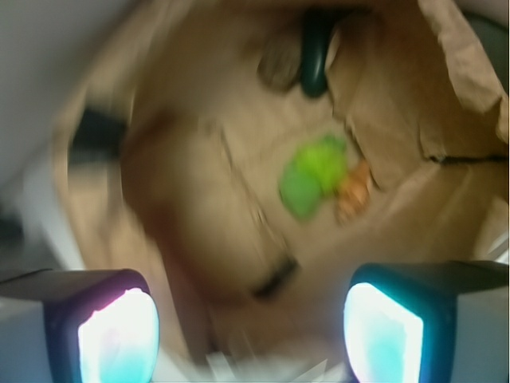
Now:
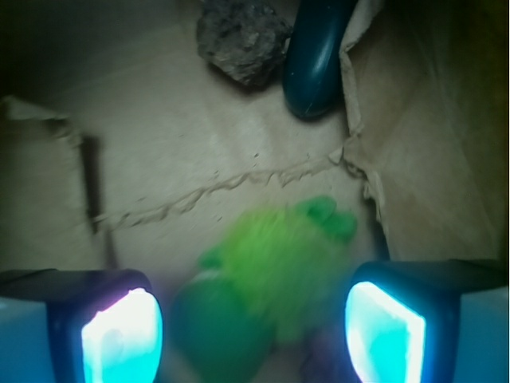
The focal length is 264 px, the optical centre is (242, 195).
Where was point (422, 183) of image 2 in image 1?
[372, 117]
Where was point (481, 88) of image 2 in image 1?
[394, 64]
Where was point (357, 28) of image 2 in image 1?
[331, 56]
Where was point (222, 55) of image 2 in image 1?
[275, 80]
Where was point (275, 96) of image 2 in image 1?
[296, 91]
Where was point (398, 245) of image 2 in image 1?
[365, 146]
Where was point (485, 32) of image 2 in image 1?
[392, 36]
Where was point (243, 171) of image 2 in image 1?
[289, 130]
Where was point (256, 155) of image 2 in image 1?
[293, 121]
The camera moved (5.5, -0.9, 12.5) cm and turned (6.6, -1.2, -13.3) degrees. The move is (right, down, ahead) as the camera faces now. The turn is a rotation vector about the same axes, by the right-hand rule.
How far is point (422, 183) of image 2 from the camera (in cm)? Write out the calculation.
Same point in image 1: (372, 117)
Lens distortion: too large to triangulate
Estimated depth ~ 10.6 cm
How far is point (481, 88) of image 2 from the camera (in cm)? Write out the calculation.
Same point in image 1: (394, 64)
Lens distortion: too large to triangulate
Estimated depth ~ 10.0 cm
